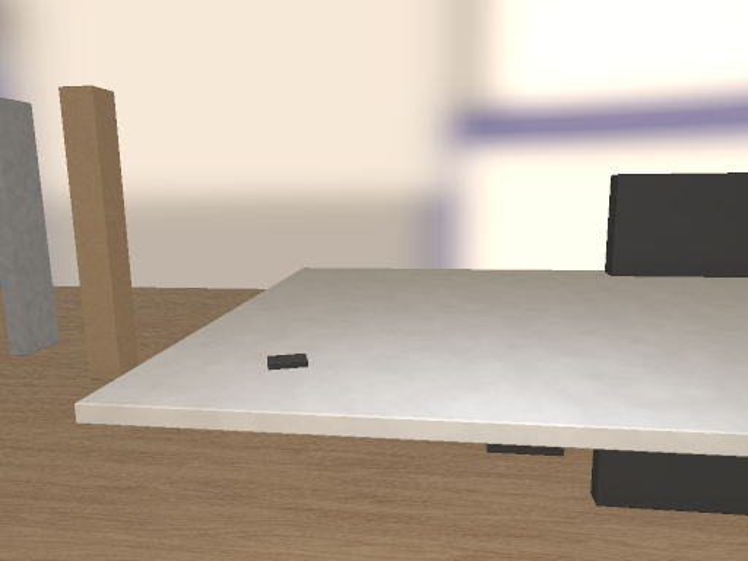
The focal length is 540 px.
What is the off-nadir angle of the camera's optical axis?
80 degrees
